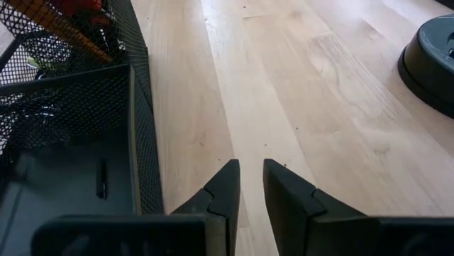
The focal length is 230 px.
the stand located at (433,60) from gripper fingertips: 178 mm.
